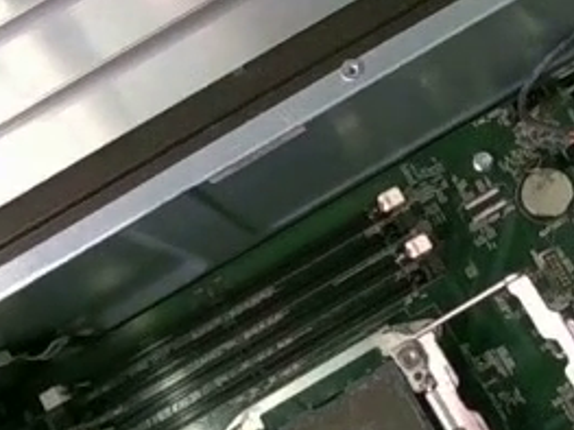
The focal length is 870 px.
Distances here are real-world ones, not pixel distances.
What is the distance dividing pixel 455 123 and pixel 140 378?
158 millimetres

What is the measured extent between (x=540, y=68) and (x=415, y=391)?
0.13 m

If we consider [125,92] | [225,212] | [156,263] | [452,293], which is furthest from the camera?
[125,92]

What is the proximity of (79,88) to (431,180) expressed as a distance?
0.16 metres

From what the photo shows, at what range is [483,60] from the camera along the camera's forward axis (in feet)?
0.89

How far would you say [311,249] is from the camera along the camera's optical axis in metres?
0.34

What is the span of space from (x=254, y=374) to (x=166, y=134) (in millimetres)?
159

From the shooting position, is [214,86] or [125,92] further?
[125,92]

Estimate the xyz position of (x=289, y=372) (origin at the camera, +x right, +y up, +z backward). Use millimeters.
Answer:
(1, -61, -336)

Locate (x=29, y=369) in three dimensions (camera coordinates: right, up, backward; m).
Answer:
(-0.098, -0.059, -0.340)

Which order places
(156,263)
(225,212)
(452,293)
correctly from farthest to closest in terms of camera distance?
(452,293) > (156,263) > (225,212)

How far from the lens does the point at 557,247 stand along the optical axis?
1.077 feet

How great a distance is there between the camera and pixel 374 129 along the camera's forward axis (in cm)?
28.2

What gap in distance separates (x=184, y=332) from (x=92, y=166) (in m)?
0.15

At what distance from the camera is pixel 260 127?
0.20m

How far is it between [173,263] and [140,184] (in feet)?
0.40

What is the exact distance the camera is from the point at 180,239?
0.29 m

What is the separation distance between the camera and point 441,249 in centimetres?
33.4

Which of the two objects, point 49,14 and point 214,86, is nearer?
point 214,86

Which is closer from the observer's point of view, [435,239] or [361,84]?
[361,84]

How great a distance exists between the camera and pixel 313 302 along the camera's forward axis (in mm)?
337

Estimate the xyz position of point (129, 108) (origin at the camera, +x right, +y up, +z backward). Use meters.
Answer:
(-0.067, 0.046, -0.386)

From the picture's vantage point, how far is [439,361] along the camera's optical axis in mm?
317
